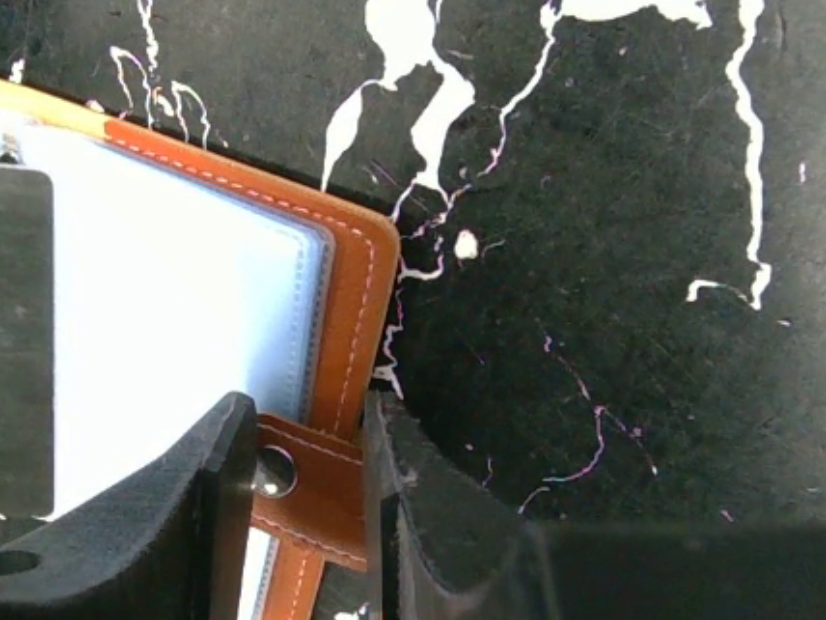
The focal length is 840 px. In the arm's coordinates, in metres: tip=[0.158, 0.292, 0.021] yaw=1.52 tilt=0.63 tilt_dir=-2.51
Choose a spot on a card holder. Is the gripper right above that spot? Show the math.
Card holder: at (315, 520)
Spot straight below the gripper: (309, 406)
Error right in the picture: about 0.005 m
Error up in the picture: about -0.018 m
Picture right, in the arm's axes = (cos(yaw), sin(yaw)) = (cos(1.52), sin(1.52)) = (0.051, 0.999)
Picture up, in the arm's axes = (-sin(yaw), cos(yaw)) = (-0.999, 0.051)
Move = error right * picture right + error up * picture up = 0.005 * (0.051, 0.999) + (-0.018) * (-0.999, 0.051) = (0.018, 0.004) m
Goal = tip + move = (0.158, 0.292) + (0.018, 0.004) = (0.176, 0.296) m
Distance to move = sqrt(0.018^2 + 0.004^2) = 0.018 m
Lined up (within 0.02 m)? 0.018 < 0.02, so yes
